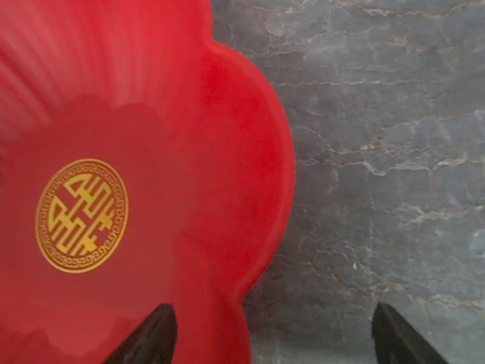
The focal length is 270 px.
Operator: What is the lateral distance, with direction, from the gripper tips to the red fruit bowl @ <94, 153>? Round it.
Robot: 11 centimeters to the left
Operator: What's the gripper-frame vertical offset between the gripper's line and the red fruit bowl @ <94, 153>? Round it.
Robot: 2 centimeters up
Operator: how far ahead of the gripper tips is the red fruit bowl @ <94, 153> along its axis
Round it.
Robot: Approx. 9 centimeters
